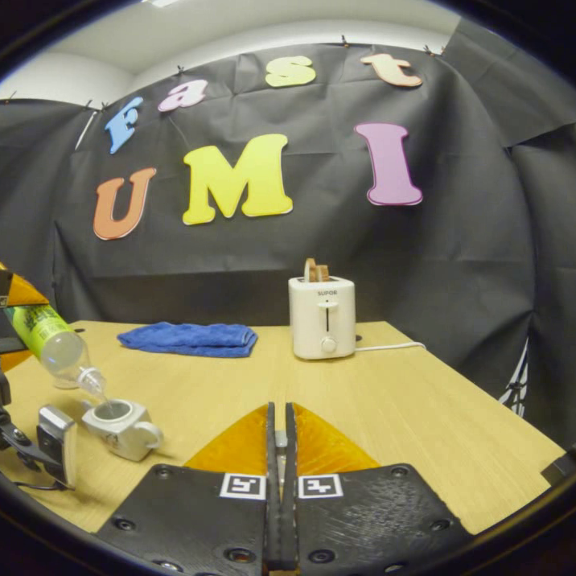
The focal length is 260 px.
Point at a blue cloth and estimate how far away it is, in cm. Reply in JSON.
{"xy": [186, 339], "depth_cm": 56.5}
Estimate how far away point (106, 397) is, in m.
0.30
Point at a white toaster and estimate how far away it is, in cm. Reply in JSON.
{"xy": [322, 301], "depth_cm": 47.0}
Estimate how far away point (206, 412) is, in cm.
30.2
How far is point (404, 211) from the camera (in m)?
0.61
